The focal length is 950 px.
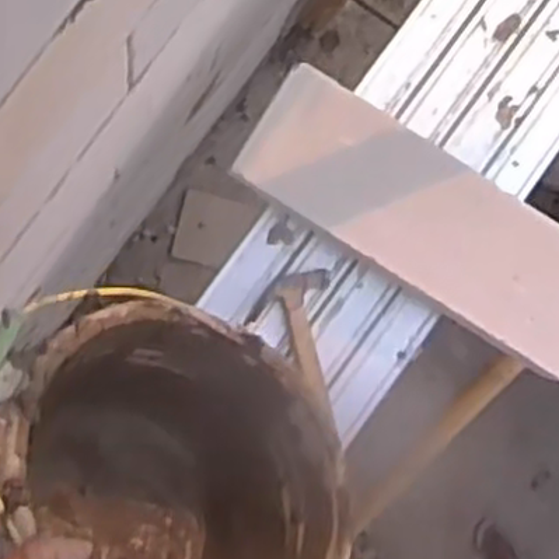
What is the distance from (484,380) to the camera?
209.0cm

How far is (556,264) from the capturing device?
1.42m

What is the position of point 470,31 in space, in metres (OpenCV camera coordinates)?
(0.299, -0.390, 1.495)

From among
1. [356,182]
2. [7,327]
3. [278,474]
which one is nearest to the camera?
[7,327]

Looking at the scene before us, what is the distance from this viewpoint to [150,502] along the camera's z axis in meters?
0.86

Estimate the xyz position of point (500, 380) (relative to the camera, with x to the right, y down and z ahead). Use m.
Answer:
(0.469, 0.212, 2.074)

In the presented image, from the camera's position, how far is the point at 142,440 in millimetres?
868

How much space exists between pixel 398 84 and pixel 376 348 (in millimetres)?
407

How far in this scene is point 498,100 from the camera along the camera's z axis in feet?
4.91

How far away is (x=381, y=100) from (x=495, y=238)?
27.3cm

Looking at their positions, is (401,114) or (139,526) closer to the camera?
(139,526)

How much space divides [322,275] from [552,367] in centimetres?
35.9

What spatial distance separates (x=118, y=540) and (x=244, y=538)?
0.373ft

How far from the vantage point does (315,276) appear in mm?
1420

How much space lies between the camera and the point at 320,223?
1.39m

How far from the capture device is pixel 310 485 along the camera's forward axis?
0.80 metres

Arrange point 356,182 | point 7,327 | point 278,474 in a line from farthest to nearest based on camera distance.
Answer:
point 356,182, point 278,474, point 7,327

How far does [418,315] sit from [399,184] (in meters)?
0.20

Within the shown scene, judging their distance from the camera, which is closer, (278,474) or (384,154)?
(278,474)

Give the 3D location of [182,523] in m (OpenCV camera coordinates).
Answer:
(-0.088, 0.219, 0.868)

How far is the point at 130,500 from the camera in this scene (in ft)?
2.83

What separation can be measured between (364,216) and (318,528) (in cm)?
68.4

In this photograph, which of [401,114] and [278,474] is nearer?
[278,474]
